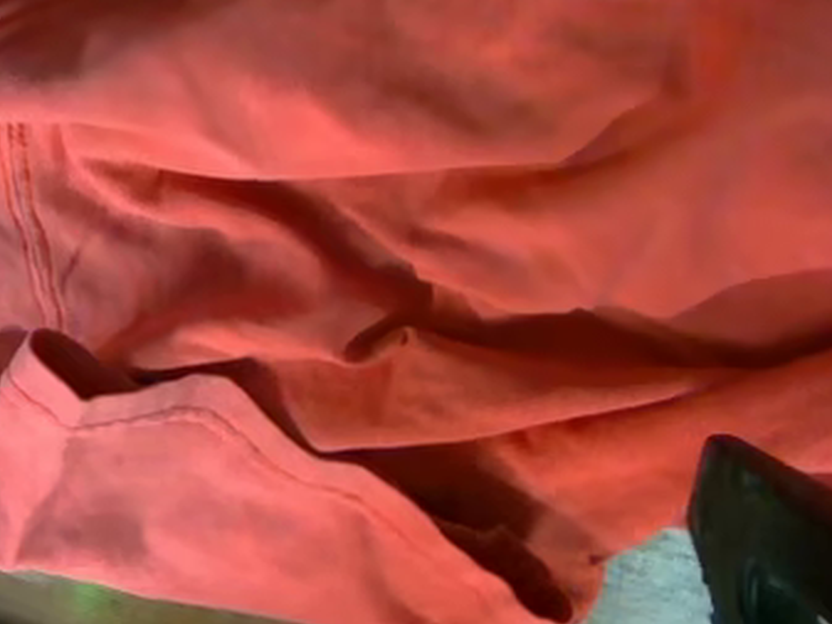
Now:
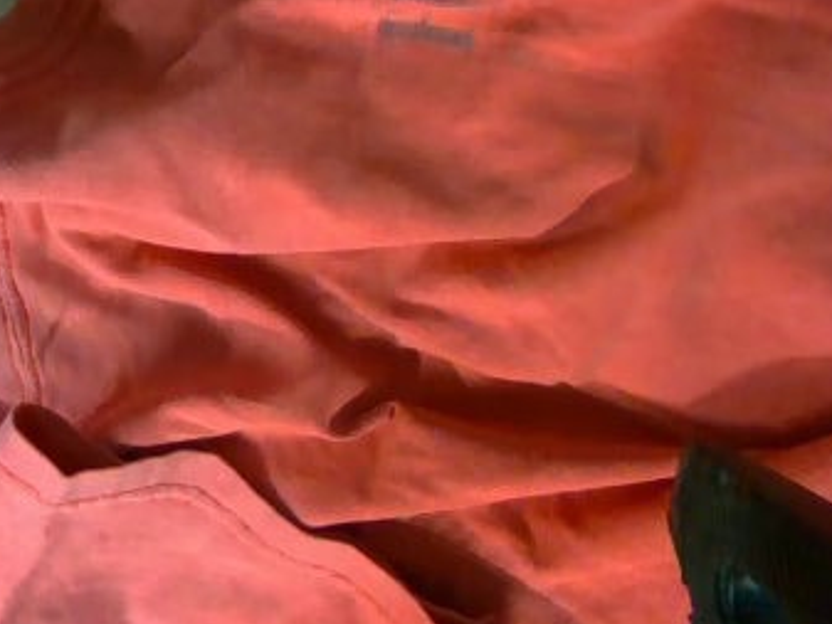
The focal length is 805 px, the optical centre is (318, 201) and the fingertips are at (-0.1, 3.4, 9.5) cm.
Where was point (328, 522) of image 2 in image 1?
[339, 447]
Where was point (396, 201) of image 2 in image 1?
[419, 125]
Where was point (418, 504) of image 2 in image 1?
[429, 429]
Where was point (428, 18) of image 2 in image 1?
out of view
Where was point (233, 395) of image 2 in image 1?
[248, 320]
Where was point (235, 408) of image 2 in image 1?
[250, 332]
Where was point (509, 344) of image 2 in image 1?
[528, 271]
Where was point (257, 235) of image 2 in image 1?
[279, 159]
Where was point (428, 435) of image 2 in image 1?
[441, 361]
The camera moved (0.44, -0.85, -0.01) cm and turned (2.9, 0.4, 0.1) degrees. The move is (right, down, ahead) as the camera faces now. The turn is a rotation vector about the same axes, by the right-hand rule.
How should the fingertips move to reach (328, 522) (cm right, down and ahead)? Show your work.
Match in image 1: (339, 447)
Lens distortion: small
Corrected for the turn = (339, 447) rotated by (-2.9, -0.4, -0.1) degrees = (334, 492)
Shift in y = 492 - 522 = -30 px
Pixels from centre = 492 - 201 = 291 px
Depth = (focal length * move down - pixels from centre * move ahead) / shift = (805 * (-0.85) - 291 * (-0.01)) / (-30) = (-684.25 - (-2.91)) / (-30) = -681.34 / (-30) = 22.7 cm
Right of the camera = (x - centre x) * depth / focal length = (328 - 318) * 22.7 / 805 = 0.3 cm
Down from the camera = (y - centre y) * depth / focal length = (522 - 201) * 22.7 / 805 = 9.1 cm
Offset = (right, down, depth) - fingertips = (0.3, 9.1, 22.7) - (-0.1, 3.4, 9.5) = (0.4, 5.7, 13.2) cm
Is that point where the fingertips would close? no
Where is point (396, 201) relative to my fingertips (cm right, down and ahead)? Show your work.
Match in image 1: (419, 125)
Lens distortion: small
Corrected for the turn = (419, 125) rotated by (-2.9, -0.4, -0.1) degrees = (413, 166)
Shift in y = 166 - 201 = -35 px
Pixels from centre = 166 - 201 = -35 px
Depth = (focal length * move down - pixels from centre * move ahead) / shift = (805 * (-0.85) - (-35) * (-0.01)) / (-35) = (-684.25 - 0.35) / (-35) = -684.6 / (-35) = 19.6 cm
Right of the camera = (x - centre x) * depth / focal length = (396 - 318) * 19.6 / 805 = 1.9 cm
Down from the camera = (y - centre y) * depth / focal length = (201 - 201) * 19.6 / 805 = 0.0 cm
Offset = (right, down, depth) - fingertips = (1.9, 0.0, 19.6) - (-0.1, 3.4, 9.5) = (2.0, -3.4, 10.1) cm
Is that point where the fingertips would close? no
